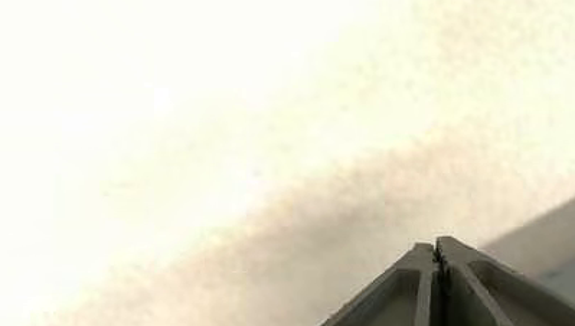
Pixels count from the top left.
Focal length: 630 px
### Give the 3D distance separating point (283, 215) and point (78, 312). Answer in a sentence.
The segment joining point (283, 215) and point (78, 312) has a length of 7.6 centimeters.

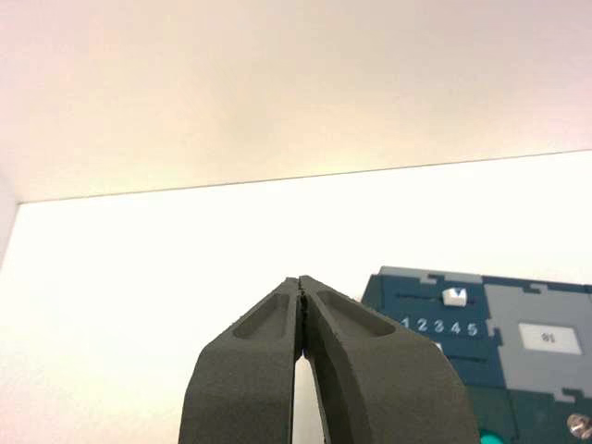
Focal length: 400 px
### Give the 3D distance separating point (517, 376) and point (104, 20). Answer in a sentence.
The segment joining point (517, 376) and point (104, 20) has a length of 50.9 centimeters.

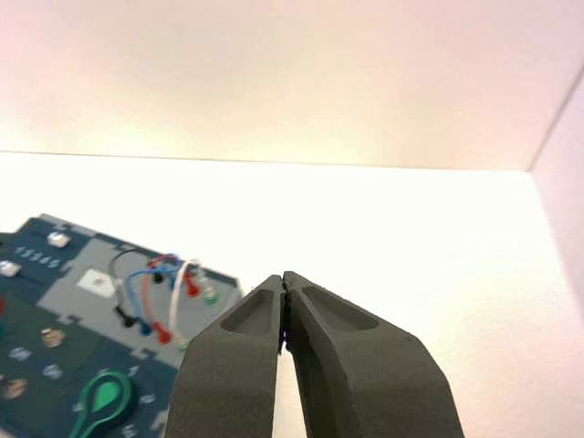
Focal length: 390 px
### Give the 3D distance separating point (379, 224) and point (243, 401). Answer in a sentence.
The segment joining point (379, 224) and point (243, 401) has a length of 52.1 centimeters.

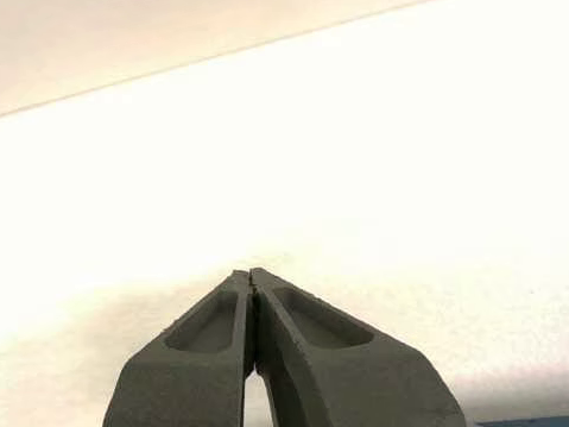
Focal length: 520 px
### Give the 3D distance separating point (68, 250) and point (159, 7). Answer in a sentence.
The segment joining point (68, 250) and point (159, 7) has a length of 14.0 centimeters.

